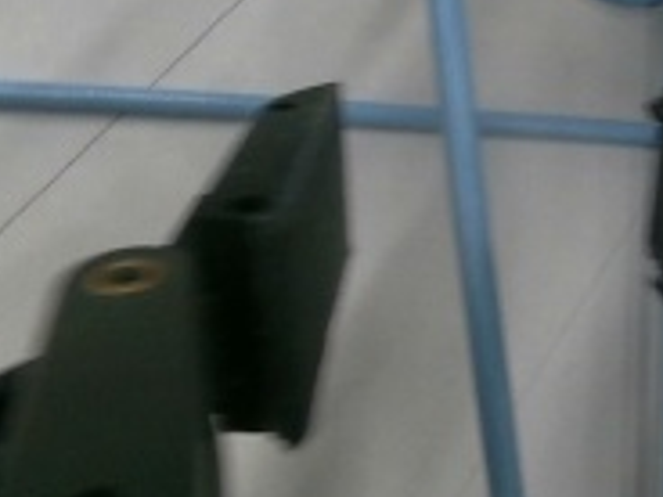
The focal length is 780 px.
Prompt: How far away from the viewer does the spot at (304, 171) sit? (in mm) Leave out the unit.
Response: 90

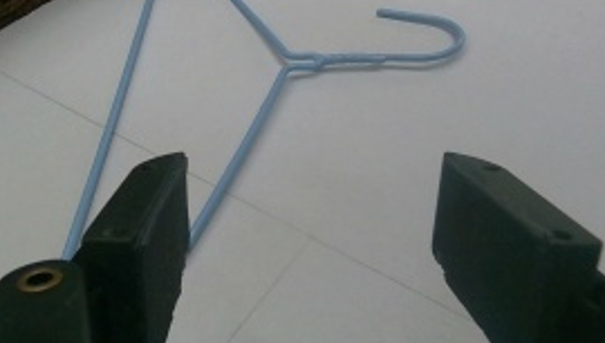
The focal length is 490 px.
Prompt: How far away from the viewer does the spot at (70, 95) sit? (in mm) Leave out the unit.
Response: 276

